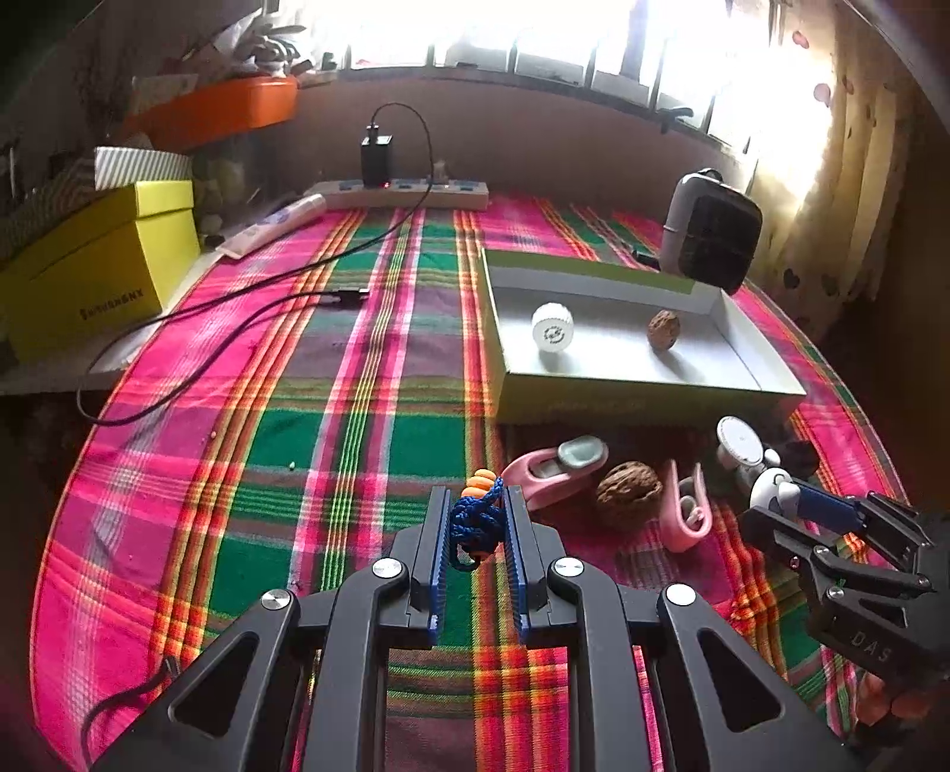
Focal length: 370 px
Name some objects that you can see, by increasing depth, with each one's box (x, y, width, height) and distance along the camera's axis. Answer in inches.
1. brown walnut: [596, 461, 67, 70]; 5.6 in
2. pink plastic clip: [501, 448, 106, 64]; 5.7 in
3. pink plastic clip: [658, 459, 54, 94]; 6.0 in
4. white bottle cap: [717, 416, 47, 54]; 6.2 in
5. white bottle cap: [532, 303, 42, 49]; 8.6 in
6. brown walnut: [647, 310, 34, 41]; 9.3 in
7. white tube: [218, 194, 109, 65]; 13.7 in
8. black power adapter: [361, 121, 32, 67]; 14.7 in
9. white power strip: [305, 179, 184, 32]; 16.7 in

